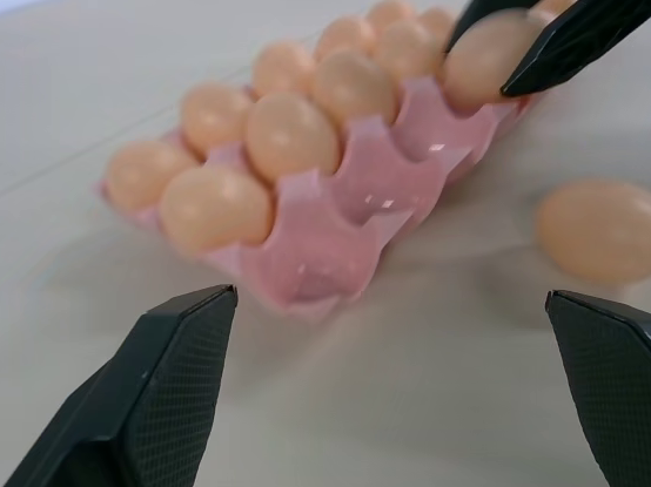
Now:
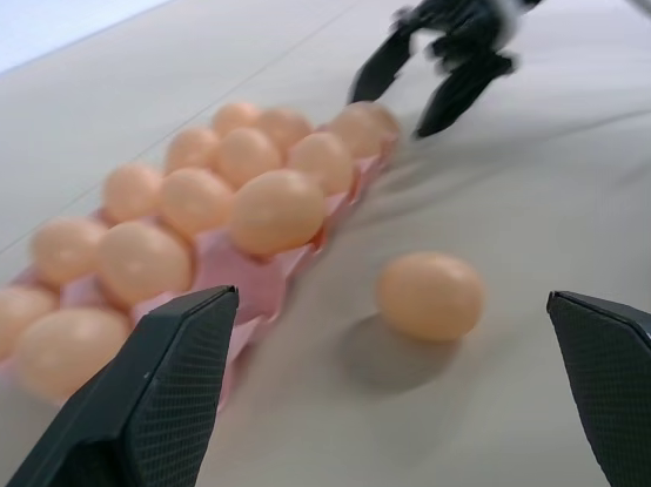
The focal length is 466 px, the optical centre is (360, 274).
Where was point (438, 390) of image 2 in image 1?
hidden
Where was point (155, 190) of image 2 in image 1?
[305, 72]
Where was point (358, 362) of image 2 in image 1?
[495, 289]
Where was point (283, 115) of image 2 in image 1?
[448, 15]
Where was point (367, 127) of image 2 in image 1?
hidden
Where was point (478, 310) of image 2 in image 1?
out of view
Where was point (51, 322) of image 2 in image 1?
[197, 176]
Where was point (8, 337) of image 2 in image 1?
[153, 187]
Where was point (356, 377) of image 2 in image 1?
[491, 304]
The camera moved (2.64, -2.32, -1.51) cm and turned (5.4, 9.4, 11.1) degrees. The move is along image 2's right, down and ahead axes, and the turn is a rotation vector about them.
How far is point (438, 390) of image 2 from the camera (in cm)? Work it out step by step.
Match in image 1: hidden, so can't triangulate
Depth ≈ 19.2 cm
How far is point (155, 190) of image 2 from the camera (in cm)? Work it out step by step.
Match in image 1: (305, 72)
Lens distortion: small
With the camera's turn undone = (305, 72) rotated by (-5.4, -9.4, -11.1) degrees = (195, 137)
Parallax in y = 137 - 190 = -53 px
Pixels from centre = 137 - 274 = -137 px
Depth = (focal length × move down - pixels from centre × move ahead) / parallax = (466 × (-2.32) - (-137) × (-1.51)) / (-53) = (-1081.12 - 206.87) / (-53) = -1287.99 / (-53) = 24.3 cm
